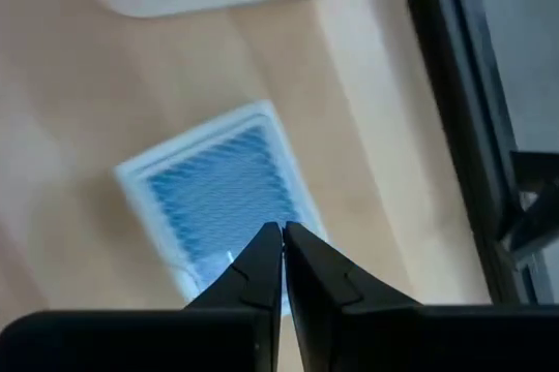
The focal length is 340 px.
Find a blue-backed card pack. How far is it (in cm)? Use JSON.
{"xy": [223, 196], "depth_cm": 16.3}
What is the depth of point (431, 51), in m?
0.183
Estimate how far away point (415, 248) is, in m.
0.206
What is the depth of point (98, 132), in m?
0.145
